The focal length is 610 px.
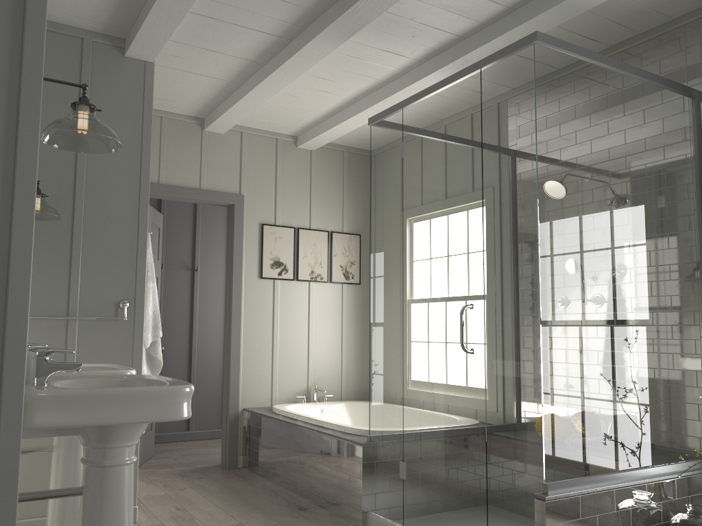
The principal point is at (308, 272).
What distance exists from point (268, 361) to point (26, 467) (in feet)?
7.17

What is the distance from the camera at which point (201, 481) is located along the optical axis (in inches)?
172

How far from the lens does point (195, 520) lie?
3445mm

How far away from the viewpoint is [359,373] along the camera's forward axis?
5429mm

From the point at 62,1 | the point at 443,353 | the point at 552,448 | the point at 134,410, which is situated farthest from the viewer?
the point at 62,1

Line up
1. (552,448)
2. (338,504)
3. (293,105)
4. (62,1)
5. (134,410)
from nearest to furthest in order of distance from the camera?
1. (134,410)
2. (552,448)
3. (62,1)
4. (338,504)
5. (293,105)

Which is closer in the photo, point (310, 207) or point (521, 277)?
point (521, 277)

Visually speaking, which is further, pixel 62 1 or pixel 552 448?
pixel 62 1

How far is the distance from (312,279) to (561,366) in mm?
2956

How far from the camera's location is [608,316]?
2.66 m

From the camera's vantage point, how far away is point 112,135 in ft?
5.84

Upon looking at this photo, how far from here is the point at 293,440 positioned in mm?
4106

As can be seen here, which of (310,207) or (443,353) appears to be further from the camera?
(310,207)

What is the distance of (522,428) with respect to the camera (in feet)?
8.21

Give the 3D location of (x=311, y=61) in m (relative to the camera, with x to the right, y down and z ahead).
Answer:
(0.02, -1.26, 3.61)

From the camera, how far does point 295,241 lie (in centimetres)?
519

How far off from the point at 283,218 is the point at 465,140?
2477 mm

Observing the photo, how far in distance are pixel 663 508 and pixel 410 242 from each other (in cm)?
167

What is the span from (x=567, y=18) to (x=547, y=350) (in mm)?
1759

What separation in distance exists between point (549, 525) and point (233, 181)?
11.5ft

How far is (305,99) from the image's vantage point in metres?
4.46

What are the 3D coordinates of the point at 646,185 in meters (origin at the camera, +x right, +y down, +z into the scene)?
(1.60, -0.41, 2.88)

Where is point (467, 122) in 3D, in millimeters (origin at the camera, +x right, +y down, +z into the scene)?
(760, -717, 2889)
